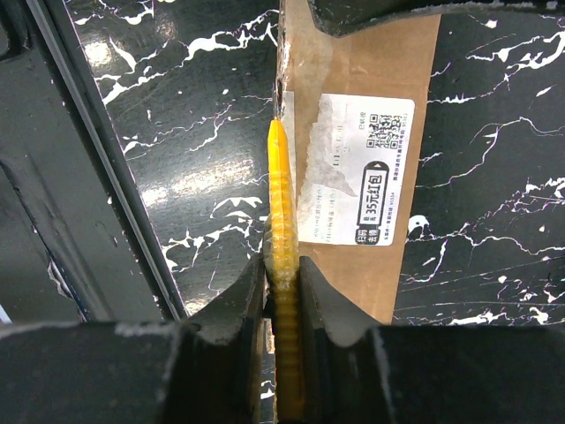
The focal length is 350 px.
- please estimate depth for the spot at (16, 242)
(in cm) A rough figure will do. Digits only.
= 26
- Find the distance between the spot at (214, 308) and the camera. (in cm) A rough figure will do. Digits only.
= 9
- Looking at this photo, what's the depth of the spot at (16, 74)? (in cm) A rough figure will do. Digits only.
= 22
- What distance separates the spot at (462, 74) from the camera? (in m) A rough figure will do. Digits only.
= 0.23
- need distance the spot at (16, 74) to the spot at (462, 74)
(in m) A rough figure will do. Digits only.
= 0.29
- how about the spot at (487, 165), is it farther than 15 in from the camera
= no
